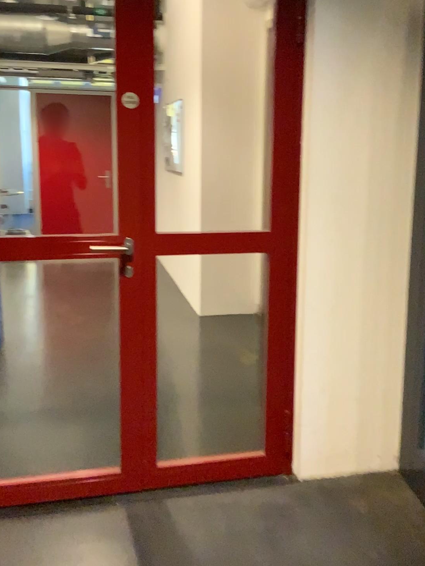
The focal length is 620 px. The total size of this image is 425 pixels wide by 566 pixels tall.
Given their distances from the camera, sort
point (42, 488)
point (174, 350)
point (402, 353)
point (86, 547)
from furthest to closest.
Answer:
1. point (174, 350)
2. point (402, 353)
3. point (42, 488)
4. point (86, 547)

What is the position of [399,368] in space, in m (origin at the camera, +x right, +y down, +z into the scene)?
(0.83, 0.38, 2.78)

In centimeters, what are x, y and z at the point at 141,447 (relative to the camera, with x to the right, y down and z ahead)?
(-29, 68, 265)

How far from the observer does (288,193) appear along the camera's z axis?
8.44 ft

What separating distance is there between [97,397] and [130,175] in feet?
5.43

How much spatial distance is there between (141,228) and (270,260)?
574mm

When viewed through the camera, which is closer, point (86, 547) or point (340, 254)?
point (86, 547)

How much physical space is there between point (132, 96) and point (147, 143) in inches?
7.2

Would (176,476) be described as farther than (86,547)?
Yes

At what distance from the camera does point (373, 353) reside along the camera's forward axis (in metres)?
2.75

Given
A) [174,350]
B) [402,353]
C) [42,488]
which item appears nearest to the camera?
[42,488]

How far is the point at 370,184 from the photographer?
101 inches

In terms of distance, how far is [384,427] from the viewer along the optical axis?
112 inches

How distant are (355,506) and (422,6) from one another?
2.04m

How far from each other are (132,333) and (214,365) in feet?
4.68

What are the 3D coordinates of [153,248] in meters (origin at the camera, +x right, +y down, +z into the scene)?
(-0.24, -0.14, 2.50)

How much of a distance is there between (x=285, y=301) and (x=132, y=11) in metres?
1.31

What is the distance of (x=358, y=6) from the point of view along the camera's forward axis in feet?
7.90

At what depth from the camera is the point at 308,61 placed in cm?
244

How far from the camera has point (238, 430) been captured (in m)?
3.42

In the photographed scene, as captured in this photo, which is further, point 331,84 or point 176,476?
point 176,476

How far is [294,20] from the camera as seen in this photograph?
242 centimetres

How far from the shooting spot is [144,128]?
92.7 inches
